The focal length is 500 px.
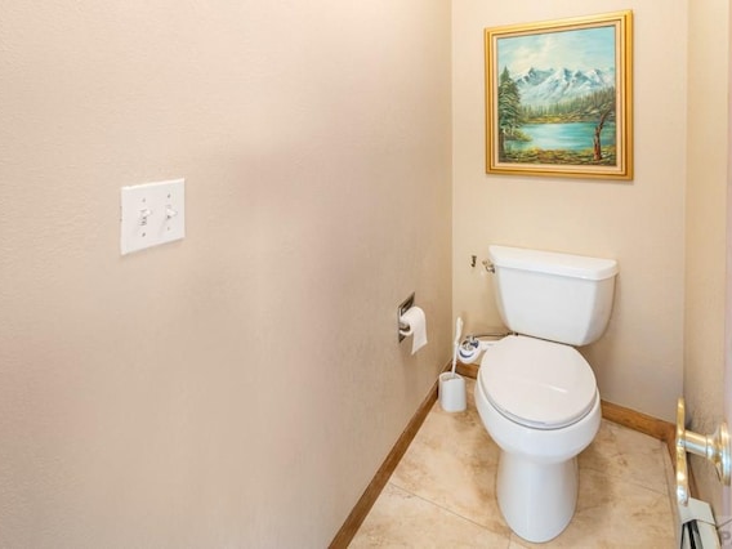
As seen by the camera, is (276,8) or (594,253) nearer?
(276,8)

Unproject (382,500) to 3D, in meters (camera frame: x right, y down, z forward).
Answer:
(0.06, 0.79, 1.77)

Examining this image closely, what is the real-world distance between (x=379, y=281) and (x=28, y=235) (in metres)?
1.14

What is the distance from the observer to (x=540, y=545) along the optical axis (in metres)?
1.59

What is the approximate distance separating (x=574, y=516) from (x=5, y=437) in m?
1.68

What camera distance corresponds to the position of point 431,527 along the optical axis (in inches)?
65.6

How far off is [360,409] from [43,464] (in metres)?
1.03

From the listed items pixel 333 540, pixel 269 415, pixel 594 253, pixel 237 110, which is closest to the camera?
pixel 237 110

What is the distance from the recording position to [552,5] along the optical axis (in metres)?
2.09

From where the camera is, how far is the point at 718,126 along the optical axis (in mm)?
1302

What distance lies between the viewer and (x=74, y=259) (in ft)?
2.36

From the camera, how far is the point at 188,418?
95cm

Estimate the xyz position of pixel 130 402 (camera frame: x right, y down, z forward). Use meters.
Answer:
(-0.39, 0.21, 0.83)

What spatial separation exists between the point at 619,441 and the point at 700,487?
1.97 feet

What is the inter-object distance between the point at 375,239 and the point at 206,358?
0.80 metres

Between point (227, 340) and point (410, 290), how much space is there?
1.04m

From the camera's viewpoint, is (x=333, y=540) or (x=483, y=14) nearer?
(x=333, y=540)

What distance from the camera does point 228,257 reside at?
101cm

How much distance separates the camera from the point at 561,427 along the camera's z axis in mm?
1480

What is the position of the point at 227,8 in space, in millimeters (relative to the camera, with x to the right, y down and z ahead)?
(-264, -507, 954)

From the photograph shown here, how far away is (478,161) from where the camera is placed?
2337 mm

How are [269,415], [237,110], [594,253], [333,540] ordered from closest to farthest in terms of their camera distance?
[237,110] → [269,415] → [333,540] → [594,253]

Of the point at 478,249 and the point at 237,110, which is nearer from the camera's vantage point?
the point at 237,110
